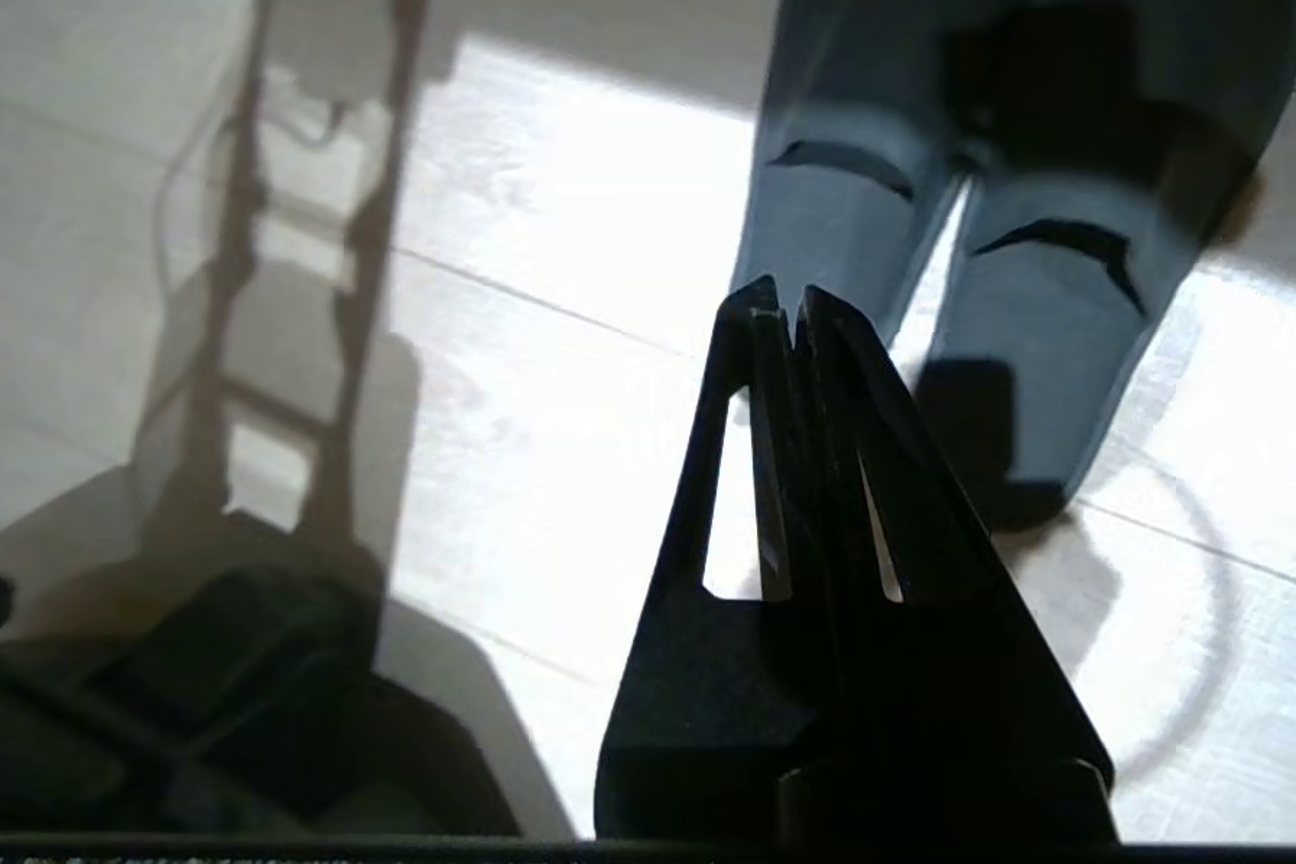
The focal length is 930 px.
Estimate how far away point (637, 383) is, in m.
0.479
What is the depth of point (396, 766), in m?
0.546
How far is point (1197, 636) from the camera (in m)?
0.420
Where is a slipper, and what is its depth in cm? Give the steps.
Location: (1147, 64)
Endpoints: (988, 144), (1195, 260)
Size in the image = √((1195 − 988)² + (260 − 144)²) = 237 px
Actual size ≈ 9.5 cm
Depth = focal length × actual size ÷ size in the image = 930 × 9.5 ÷ 237 = 37.3 cm
